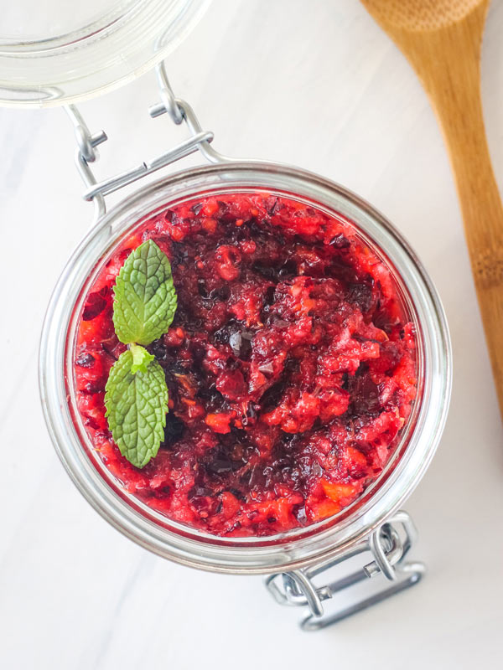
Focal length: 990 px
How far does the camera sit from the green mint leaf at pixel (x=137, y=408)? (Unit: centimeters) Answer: 23.6 centimeters
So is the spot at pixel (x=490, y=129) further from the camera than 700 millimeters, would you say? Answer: No
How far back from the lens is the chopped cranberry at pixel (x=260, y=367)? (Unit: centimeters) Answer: 23.6 centimeters
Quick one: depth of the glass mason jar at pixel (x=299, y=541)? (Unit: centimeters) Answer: 25.2 centimeters
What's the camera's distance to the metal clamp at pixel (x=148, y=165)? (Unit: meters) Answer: 0.246 meters
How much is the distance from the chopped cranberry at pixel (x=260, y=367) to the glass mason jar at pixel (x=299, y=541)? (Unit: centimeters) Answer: 4.8 centimeters
